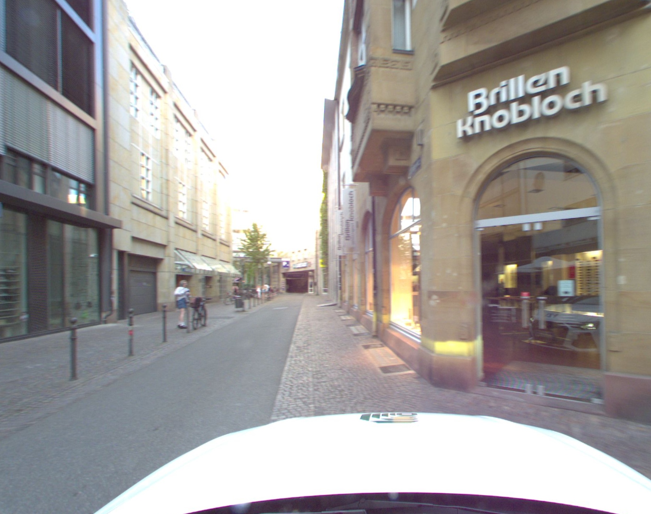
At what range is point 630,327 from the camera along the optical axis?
3159 millimetres

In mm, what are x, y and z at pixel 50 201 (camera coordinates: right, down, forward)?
(-7798, -1541, 11851)

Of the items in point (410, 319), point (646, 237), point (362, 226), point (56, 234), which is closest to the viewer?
point (646, 237)

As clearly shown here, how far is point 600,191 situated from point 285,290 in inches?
2172

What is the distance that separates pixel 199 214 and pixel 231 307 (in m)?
7.45

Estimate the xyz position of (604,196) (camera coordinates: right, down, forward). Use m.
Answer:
(3.10, -0.67, 3.46)

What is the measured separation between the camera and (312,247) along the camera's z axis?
45895 mm

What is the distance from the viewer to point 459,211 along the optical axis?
4.60 metres

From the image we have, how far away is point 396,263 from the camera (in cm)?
864

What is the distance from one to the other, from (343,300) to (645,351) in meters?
17.3

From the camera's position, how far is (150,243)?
819 inches

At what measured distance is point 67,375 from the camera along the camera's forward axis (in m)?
7.02

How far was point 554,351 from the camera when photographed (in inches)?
244

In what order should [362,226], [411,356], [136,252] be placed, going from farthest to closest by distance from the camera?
1. [136,252]
2. [362,226]
3. [411,356]

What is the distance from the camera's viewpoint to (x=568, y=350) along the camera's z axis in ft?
20.3

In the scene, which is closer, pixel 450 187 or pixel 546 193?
pixel 450 187

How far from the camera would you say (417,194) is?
554 cm

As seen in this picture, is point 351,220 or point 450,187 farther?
point 351,220

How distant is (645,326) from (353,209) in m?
10.6

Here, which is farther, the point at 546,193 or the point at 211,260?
the point at 211,260

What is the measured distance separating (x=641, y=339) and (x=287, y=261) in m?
51.0

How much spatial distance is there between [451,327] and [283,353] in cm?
431

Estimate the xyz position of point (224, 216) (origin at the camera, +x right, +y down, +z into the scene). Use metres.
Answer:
(-9.72, -3.93, 38.09)
